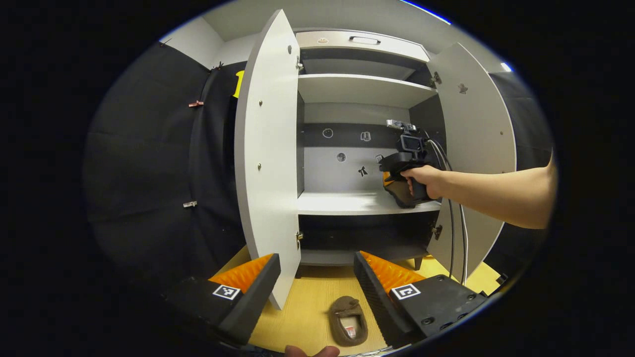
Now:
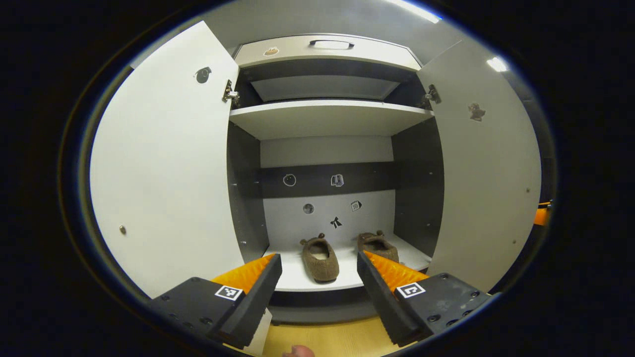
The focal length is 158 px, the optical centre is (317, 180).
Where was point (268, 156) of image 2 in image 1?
[310, 115]
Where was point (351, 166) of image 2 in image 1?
[377, 127]
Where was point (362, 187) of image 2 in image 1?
[384, 143]
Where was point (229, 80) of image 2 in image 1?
[297, 55]
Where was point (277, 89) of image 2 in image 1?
[321, 66]
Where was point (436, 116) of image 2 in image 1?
[439, 92]
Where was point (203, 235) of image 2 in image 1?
[284, 140]
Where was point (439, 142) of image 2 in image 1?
[441, 111]
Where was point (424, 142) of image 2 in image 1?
[431, 111]
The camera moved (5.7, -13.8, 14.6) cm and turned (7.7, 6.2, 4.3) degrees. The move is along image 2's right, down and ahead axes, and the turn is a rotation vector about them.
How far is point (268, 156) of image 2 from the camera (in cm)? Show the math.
In image 1: (310, 115)
Lens distortion: too large to triangulate
Depth ≈ 52.8 cm
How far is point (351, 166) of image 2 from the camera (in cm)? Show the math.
In image 1: (377, 127)
Lens distortion: too large to triangulate
Depth ≈ 55.2 cm
